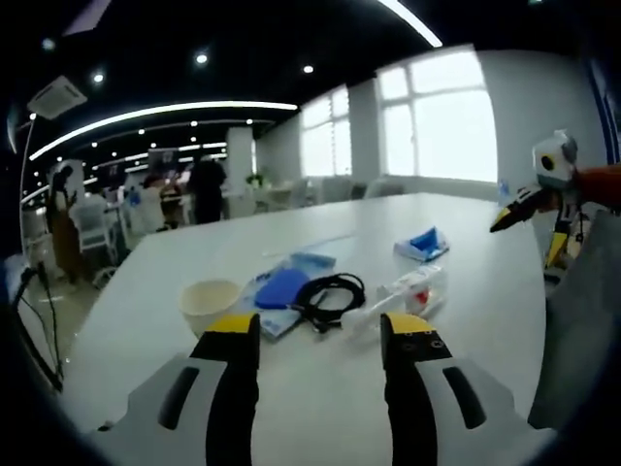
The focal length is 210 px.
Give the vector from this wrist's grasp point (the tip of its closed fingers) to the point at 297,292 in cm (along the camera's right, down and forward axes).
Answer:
(-3.1, 5.1, 18.1)

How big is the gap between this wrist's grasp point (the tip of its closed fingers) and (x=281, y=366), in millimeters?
117

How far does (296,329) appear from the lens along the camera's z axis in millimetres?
240

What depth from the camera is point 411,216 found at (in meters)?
0.88

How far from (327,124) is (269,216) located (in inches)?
136.85

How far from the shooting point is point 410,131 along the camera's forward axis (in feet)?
7.89

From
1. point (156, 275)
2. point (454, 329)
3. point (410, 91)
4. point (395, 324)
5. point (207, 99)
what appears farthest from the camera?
point (207, 99)

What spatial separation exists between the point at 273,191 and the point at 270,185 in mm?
425

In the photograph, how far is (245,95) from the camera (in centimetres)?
363.3

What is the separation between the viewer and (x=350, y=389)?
0.15m

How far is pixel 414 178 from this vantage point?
2520 mm

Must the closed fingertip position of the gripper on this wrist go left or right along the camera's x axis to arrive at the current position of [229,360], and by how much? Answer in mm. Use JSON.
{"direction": "left", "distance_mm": 34}

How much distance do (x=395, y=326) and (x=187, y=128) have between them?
628.0 centimetres

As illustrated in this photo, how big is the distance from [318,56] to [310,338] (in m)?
3.68

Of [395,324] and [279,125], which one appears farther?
[279,125]

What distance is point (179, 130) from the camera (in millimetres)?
4300

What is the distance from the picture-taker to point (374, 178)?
3.06m

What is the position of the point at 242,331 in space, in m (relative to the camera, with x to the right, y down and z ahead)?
(-0.038, 0.052, 0.088)

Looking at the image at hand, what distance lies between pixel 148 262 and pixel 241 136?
19.162 feet

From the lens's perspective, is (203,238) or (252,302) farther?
(203,238)

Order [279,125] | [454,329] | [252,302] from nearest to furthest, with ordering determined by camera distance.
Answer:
1. [454,329]
2. [252,302]
3. [279,125]

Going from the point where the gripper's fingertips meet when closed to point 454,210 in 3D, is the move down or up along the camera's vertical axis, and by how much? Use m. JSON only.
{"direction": "up", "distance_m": 0.146}

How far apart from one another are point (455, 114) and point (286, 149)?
14.071 feet

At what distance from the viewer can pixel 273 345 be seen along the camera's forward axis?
212mm

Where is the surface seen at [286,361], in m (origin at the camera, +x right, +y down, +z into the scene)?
(-0.035, 0.145, 0.186)

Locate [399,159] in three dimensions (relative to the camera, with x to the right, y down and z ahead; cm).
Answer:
(115.4, -96.6, 269.4)

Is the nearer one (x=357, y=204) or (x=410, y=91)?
(x=357, y=204)
